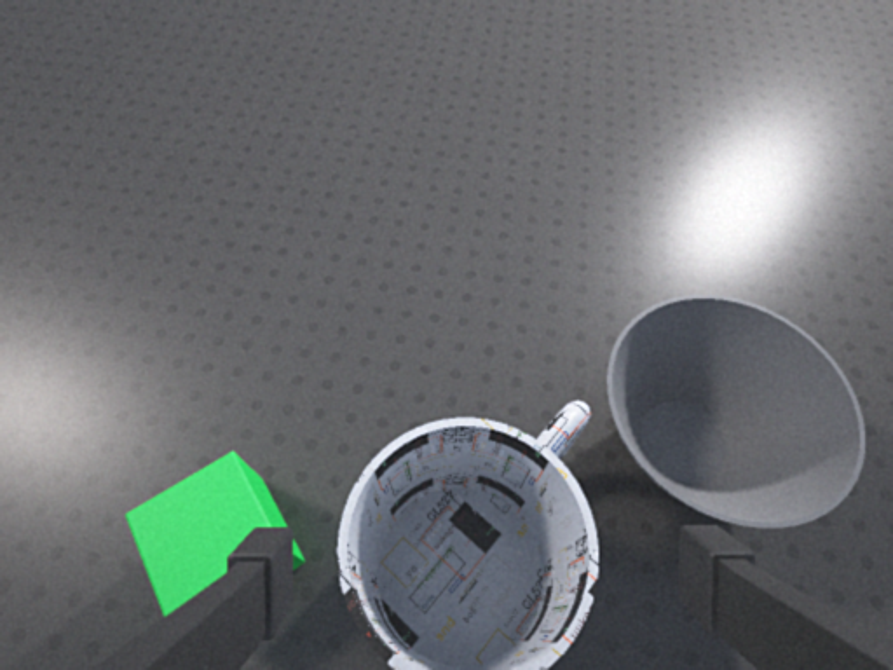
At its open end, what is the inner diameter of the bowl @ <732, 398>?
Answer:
Approximately 99 millimetres.
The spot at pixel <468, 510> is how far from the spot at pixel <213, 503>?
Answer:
Approximately 110 millimetres.
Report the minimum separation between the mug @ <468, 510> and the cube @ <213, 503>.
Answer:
Approximately 28 millimetres.
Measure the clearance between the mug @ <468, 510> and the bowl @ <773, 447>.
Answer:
Approximately 9 millimetres.
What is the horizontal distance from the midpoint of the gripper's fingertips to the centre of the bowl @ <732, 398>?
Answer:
Approximately 132 millimetres.
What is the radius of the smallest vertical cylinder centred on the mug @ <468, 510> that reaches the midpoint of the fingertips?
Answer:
Approximately 13 millimetres.
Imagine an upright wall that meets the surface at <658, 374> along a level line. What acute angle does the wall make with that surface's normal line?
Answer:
Approximately 59°.
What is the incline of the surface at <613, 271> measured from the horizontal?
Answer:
Approximately 0°.
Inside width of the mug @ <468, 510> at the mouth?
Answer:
Approximately 77 millimetres.
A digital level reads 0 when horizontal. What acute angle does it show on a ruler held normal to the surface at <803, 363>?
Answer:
Approximately 24°.
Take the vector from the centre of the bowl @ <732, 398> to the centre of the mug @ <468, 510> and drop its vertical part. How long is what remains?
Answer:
Approximately 127 millimetres.
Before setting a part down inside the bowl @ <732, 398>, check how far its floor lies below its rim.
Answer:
Approximately 53 millimetres.
